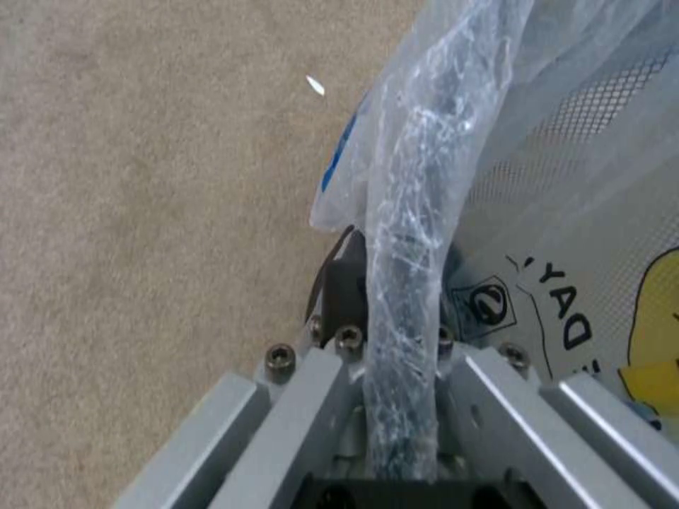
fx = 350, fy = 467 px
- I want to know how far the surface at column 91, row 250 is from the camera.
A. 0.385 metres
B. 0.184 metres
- A
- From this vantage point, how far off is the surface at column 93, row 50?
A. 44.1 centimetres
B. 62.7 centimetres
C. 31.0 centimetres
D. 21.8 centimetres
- A
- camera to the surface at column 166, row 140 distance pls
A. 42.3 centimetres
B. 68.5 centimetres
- A
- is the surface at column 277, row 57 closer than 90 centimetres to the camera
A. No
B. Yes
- B
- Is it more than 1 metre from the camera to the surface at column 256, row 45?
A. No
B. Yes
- A
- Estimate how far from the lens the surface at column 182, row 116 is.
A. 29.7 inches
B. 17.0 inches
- B
